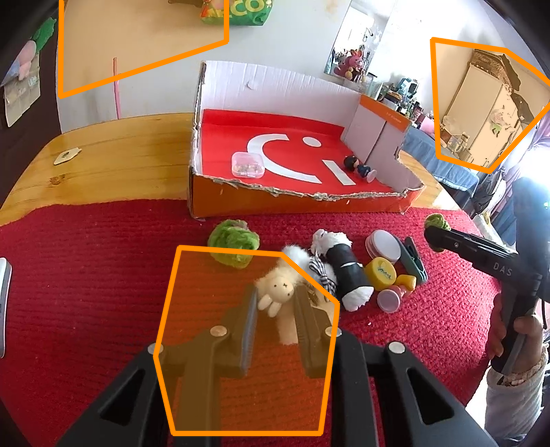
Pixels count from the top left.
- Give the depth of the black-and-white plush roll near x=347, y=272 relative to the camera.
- roughly 14.2 cm
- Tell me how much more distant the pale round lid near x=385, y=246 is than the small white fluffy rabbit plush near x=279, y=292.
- roughly 7.1 cm
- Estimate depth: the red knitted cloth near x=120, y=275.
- roughly 11.8 cm
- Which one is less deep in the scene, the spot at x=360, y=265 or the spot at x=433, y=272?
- the spot at x=360, y=265
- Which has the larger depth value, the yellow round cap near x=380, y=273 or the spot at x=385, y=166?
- the spot at x=385, y=166
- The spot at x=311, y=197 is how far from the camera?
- roughly 15.5 cm
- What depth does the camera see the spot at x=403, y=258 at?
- roughly 19.3 cm
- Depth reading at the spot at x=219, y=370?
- roughly 6.3 cm
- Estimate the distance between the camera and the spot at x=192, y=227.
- roughly 16.1 cm
